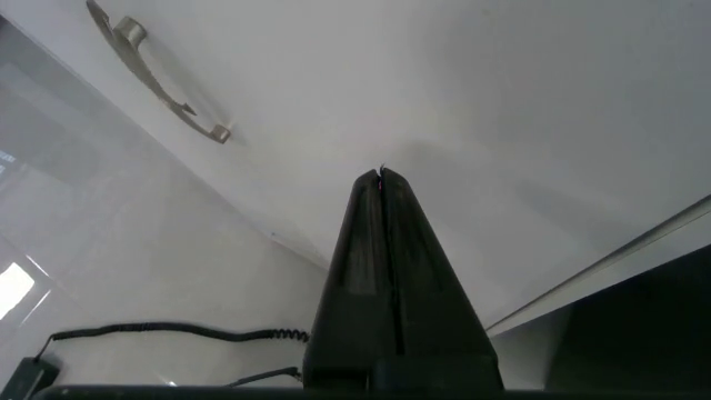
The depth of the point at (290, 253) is 961 millimetres.
